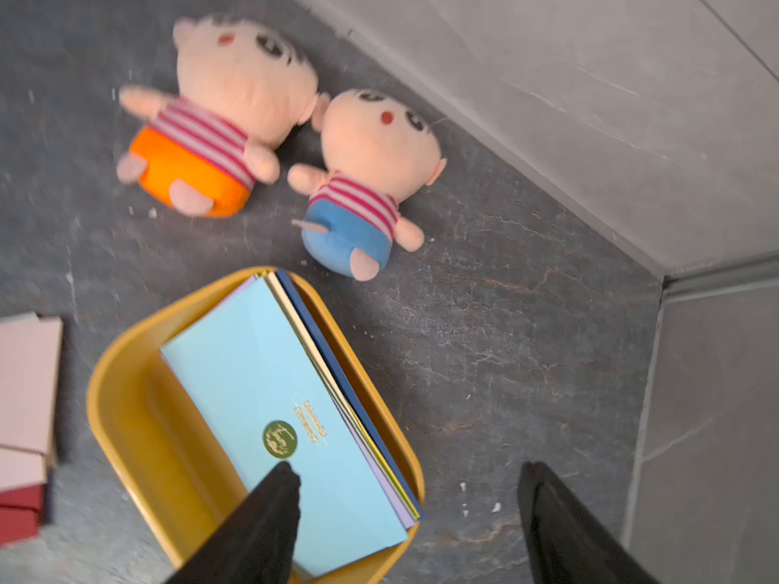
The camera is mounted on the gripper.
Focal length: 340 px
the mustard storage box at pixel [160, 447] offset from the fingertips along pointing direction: 11.3 cm
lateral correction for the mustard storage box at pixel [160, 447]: left
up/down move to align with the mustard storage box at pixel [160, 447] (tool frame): down: 13.0 cm
